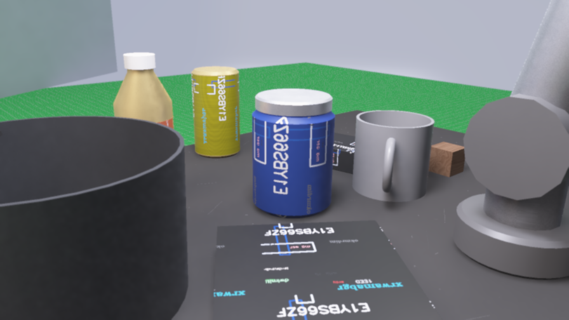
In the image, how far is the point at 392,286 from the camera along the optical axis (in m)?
0.332

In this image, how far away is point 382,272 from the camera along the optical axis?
35.0 cm

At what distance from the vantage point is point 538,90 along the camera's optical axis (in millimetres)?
362

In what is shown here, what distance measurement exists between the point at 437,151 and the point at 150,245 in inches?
17.13

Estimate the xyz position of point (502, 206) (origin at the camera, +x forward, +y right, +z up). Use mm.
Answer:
(402, 185, -40)

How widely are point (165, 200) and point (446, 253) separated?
25.9 cm

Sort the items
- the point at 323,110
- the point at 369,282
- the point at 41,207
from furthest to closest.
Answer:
the point at 323,110, the point at 369,282, the point at 41,207

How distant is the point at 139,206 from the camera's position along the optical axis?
28.0cm

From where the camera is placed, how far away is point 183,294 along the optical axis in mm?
352

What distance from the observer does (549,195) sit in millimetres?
384

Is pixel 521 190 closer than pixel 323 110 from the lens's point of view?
Yes

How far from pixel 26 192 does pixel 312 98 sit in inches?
10.81

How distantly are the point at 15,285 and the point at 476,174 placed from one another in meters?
0.342

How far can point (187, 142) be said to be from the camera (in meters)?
2.885

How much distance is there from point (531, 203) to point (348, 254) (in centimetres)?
15.7

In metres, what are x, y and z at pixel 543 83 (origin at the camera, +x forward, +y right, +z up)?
(0.359, 0.195, 0.058)

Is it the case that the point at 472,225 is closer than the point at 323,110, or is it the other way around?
the point at 472,225

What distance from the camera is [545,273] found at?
14.99 inches

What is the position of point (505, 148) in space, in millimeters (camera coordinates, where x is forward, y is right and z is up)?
(376, 175, 9)

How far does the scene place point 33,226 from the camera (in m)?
0.243

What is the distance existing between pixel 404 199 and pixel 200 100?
0.992ft

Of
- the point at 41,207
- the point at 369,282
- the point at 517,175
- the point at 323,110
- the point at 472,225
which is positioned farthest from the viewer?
the point at 323,110

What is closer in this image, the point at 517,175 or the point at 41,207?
the point at 41,207
